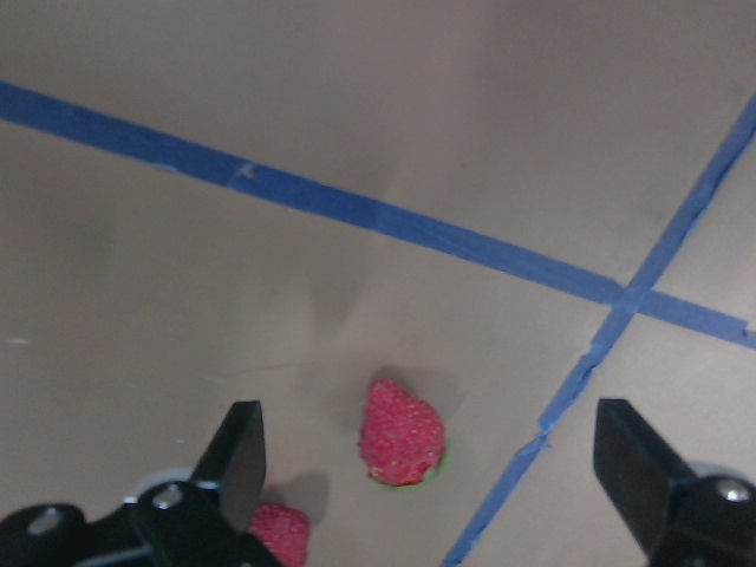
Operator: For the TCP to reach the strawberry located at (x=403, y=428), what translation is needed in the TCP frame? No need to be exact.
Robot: 1 centimeter left, 1 centimeter down and 2 centimeters forward
